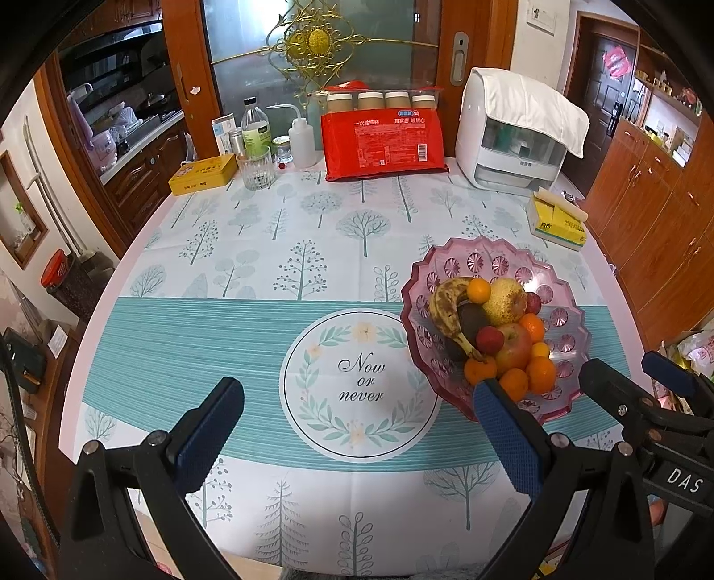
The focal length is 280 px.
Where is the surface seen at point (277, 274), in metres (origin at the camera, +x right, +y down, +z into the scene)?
(-0.126, -0.045, 0.431)

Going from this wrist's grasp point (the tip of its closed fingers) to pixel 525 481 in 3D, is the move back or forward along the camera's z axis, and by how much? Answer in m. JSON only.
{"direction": "back", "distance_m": 0.071}

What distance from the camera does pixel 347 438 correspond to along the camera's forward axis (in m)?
0.291

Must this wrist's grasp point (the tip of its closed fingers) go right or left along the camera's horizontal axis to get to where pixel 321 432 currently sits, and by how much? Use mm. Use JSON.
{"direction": "left", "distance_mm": 39}

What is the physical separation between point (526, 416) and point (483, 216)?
540mm

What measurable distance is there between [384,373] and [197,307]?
31.2cm

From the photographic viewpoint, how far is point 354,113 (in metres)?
0.477

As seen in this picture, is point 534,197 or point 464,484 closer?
point 464,484

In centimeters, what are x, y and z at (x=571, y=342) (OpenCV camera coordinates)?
(30.4, 5.6, 29.5)

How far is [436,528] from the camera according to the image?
223 millimetres

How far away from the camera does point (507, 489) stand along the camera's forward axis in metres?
0.239

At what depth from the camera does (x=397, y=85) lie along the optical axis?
564 mm

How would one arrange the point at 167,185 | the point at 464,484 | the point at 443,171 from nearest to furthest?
the point at 464,484, the point at 443,171, the point at 167,185

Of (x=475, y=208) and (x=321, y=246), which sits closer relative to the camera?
(x=321, y=246)

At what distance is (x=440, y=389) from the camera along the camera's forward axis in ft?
0.827

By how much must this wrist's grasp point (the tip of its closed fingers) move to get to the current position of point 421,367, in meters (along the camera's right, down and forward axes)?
(0.067, 0.032, 0.138)

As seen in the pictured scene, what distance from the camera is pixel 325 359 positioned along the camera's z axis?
34.9 cm

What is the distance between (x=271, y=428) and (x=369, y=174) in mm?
533

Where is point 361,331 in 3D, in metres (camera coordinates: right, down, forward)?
(0.008, 0.040, 0.372)

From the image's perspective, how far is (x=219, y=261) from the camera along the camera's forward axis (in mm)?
454

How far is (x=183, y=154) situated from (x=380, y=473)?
6.959ft

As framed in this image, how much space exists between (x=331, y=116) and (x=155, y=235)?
48.7cm

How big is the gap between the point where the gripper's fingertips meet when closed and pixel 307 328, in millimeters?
254

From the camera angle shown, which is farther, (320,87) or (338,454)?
(320,87)

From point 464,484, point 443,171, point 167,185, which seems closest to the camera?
point 464,484

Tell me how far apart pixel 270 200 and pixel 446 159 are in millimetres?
493

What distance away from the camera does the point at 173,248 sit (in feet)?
1.582
